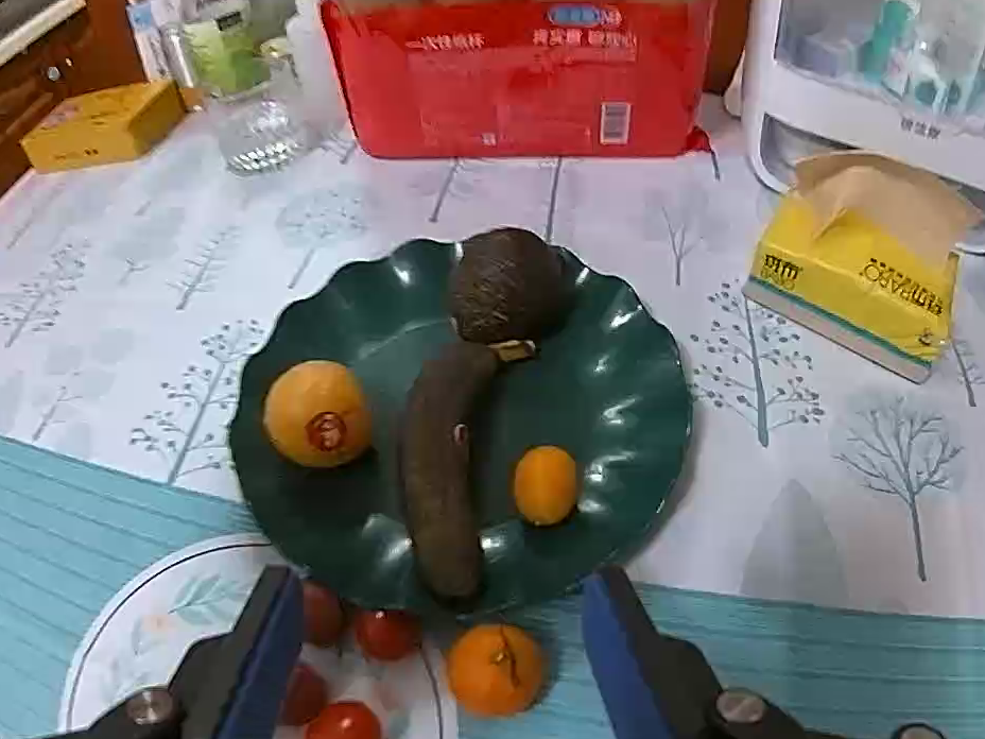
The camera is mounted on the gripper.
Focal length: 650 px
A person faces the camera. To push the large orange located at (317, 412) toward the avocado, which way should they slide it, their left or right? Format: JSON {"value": "left"}
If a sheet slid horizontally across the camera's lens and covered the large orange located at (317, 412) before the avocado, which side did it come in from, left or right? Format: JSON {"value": "left"}
